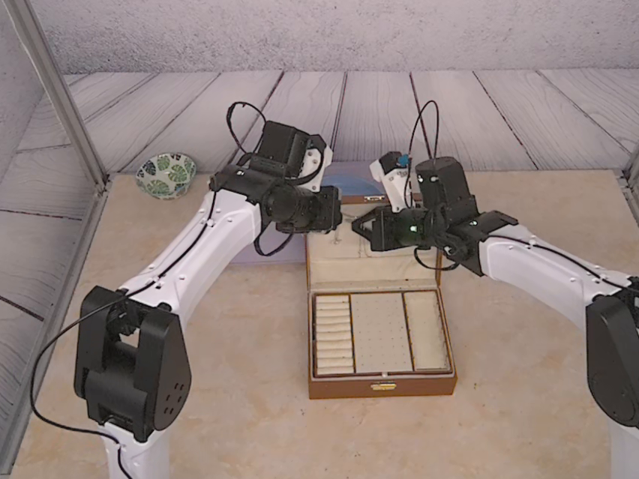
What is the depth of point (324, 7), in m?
0.988
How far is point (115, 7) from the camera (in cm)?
97.8
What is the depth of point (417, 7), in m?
0.984
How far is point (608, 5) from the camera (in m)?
0.978
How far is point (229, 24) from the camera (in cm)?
100.9
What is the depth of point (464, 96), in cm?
111.5
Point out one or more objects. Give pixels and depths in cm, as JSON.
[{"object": "green leaf pattern bowl", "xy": [165, 175], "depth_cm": 121.8}]
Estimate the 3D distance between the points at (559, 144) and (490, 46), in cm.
31.2
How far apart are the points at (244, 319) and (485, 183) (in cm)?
59.3
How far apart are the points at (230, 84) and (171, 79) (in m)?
0.115
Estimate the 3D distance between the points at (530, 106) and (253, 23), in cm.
56.7
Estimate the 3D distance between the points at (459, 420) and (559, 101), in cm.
65.3
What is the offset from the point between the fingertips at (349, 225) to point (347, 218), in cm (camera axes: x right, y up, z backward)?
-0.4, 1.1, 0.0
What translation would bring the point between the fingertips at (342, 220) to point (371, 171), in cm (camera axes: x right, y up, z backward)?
4.5, 7.5, 3.6
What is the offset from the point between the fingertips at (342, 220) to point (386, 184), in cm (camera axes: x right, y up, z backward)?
6.7, 5.5, 4.9
